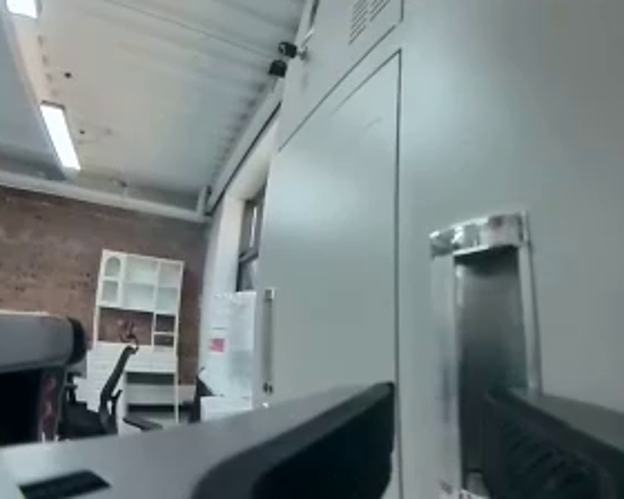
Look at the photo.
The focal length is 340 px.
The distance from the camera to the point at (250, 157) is 3.1 meters.
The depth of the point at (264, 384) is 0.4 meters.
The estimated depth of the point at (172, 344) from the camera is 4.3 meters.
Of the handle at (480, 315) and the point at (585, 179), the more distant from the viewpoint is the handle at (480, 315).
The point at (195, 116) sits 2.9 meters from the camera.
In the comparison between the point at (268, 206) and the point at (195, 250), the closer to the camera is the point at (268, 206).
